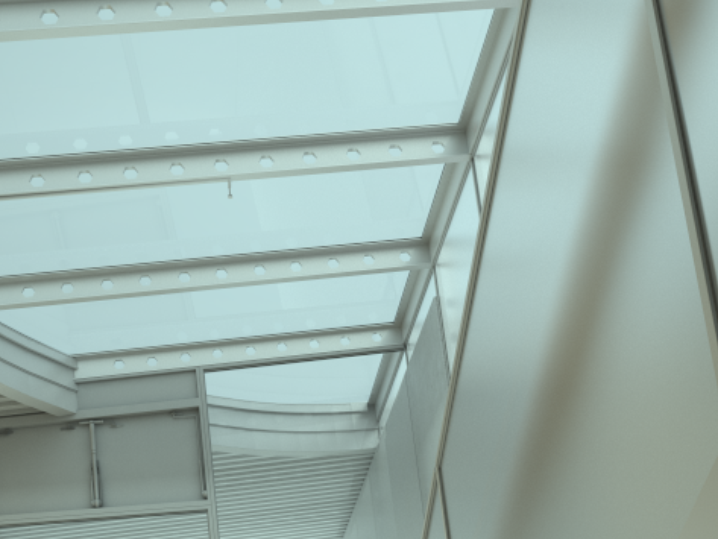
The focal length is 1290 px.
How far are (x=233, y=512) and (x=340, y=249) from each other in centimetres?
259

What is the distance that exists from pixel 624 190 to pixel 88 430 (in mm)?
10644

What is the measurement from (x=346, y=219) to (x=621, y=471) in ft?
28.9

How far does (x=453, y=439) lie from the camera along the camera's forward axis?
273cm

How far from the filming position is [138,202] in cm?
969

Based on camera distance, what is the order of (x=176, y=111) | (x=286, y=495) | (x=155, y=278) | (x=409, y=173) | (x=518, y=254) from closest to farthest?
(x=518, y=254) → (x=176, y=111) → (x=409, y=173) → (x=155, y=278) → (x=286, y=495)

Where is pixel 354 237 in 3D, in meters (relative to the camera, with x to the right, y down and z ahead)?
(-0.03, -0.23, 10.74)

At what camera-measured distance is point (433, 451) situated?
11.1m

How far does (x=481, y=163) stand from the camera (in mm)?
9130

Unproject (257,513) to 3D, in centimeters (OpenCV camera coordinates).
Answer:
(-93, 218, 1155)

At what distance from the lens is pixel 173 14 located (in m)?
7.56

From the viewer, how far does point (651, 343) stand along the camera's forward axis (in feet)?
5.09

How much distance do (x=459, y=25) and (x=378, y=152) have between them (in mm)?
1255

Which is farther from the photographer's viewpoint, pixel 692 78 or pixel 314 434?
pixel 314 434

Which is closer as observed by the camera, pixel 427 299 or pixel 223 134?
pixel 223 134

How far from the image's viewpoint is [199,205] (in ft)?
32.4

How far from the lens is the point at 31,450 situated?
11.7 metres

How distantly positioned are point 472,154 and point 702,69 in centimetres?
798

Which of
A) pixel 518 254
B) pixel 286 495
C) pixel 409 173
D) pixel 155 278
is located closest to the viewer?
pixel 518 254

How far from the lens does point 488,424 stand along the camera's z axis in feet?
7.90

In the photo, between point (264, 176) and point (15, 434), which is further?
point (15, 434)

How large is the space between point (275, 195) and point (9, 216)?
188cm

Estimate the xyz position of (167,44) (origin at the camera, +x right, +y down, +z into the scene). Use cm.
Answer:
(-110, -125, 809)
